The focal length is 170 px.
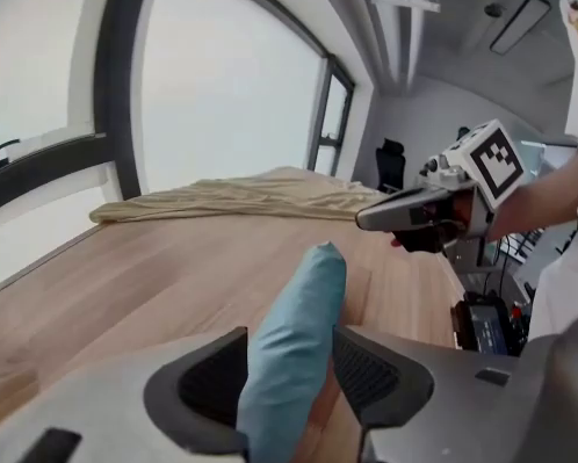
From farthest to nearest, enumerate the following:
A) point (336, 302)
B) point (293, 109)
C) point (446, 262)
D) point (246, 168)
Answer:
point (293, 109) → point (246, 168) → point (446, 262) → point (336, 302)

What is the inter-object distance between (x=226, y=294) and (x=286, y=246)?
14.1 cm

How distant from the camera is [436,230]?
0.202 meters

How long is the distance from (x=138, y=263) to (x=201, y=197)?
0.233 metres

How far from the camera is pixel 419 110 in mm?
2220

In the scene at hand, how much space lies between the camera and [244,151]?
3.568ft

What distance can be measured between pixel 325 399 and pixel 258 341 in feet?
0.298

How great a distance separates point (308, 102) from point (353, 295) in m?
1.816

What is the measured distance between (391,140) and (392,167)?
33.1 cm

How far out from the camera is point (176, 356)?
0.051m

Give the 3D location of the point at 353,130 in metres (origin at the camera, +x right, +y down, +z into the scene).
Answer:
(0.945, -1.502, 2.326)

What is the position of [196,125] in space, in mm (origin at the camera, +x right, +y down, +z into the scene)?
(-451, -526, 739)

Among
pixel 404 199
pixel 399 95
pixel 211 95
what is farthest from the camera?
pixel 399 95

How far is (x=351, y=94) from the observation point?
2092 millimetres

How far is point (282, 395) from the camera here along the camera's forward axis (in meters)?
0.087

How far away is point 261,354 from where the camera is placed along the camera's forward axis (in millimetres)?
110

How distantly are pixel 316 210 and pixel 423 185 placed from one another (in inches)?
10.73

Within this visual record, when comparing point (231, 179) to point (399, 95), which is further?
point (399, 95)

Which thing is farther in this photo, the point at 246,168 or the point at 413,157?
the point at 413,157

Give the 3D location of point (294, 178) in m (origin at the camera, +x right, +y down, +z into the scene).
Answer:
(0.022, -0.228, 0.732)

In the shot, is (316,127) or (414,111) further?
(414,111)

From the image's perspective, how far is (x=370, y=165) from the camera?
293.3cm

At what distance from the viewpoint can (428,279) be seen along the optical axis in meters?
0.291
